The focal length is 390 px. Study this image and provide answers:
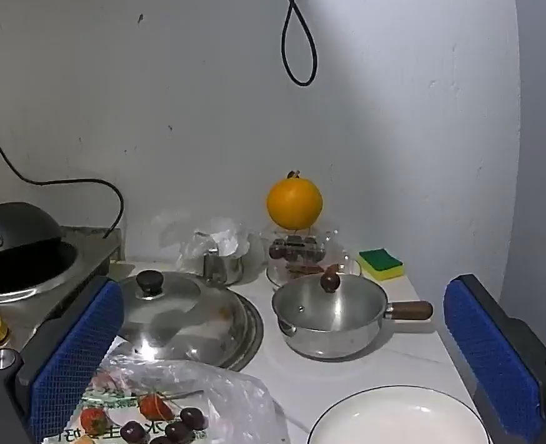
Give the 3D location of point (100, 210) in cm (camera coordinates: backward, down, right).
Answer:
(-82.9, -1.7, -39.9)

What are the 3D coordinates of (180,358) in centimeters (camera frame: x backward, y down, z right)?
(-48.8, 18.7, -12.4)

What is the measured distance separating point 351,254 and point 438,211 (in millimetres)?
210

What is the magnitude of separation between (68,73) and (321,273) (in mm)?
685

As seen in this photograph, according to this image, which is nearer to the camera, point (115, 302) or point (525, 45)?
point (115, 302)

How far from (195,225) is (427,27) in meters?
0.64

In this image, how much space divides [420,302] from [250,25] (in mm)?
585

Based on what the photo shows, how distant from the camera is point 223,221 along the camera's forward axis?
715mm

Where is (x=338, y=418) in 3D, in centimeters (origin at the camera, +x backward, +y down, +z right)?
(-38.5, 22.1, 6.9)

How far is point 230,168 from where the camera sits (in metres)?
0.78

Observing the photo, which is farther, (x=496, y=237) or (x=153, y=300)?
(x=496, y=237)

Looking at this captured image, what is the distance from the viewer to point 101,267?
0.68 meters

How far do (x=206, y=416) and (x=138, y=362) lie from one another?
0.343 feet

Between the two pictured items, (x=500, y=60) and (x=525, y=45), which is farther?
(x=500, y=60)

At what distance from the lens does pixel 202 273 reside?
74.9cm

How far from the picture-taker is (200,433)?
0.40m

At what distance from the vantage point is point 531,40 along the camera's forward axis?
431 millimetres

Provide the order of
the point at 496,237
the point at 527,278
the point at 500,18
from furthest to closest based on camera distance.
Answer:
the point at 496,237, the point at 500,18, the point at 527,278

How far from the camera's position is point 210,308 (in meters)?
0.56

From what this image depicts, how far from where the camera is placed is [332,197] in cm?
78.2

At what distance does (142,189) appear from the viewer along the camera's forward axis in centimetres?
80.6

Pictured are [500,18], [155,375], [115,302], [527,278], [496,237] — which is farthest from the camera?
[496,237]

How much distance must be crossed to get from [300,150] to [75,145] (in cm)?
50.8
